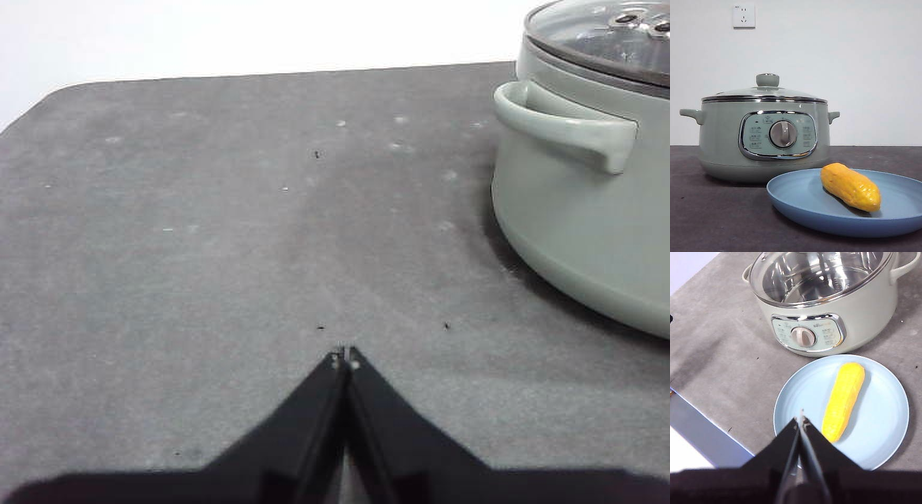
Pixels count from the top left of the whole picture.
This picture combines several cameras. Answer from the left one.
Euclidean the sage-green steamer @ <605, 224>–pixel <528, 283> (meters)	0.086
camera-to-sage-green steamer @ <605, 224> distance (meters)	0.260
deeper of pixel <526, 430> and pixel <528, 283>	pixel <528, 283>
